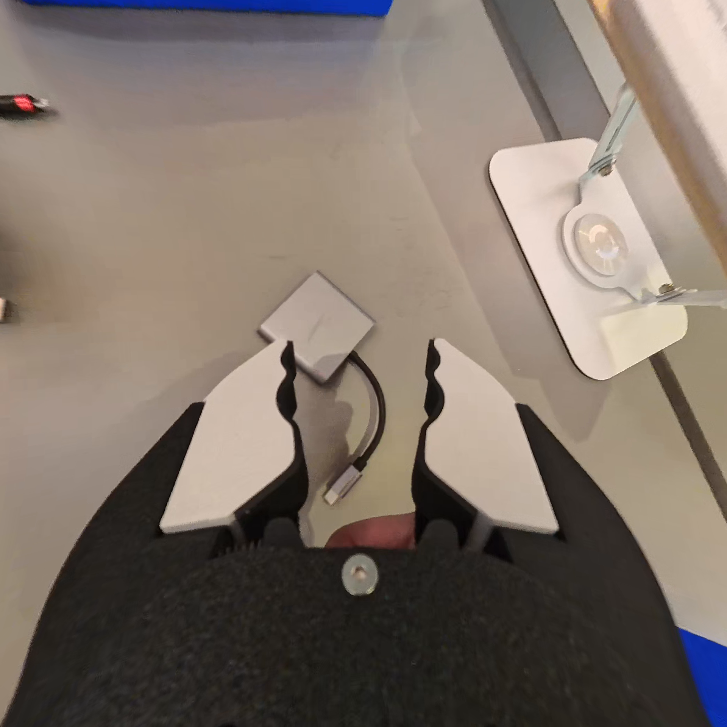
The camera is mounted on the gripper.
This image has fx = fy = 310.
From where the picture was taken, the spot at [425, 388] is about 21.8 centimeters away.
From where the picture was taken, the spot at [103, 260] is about 17.5 centimeters away.
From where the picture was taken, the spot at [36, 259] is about 16.6 centimeters away.
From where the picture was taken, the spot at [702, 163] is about 14.6 centimeters away.
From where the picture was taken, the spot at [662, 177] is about 35.0 centimeters away.
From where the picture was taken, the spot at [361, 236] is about 22.7 centimeters away.
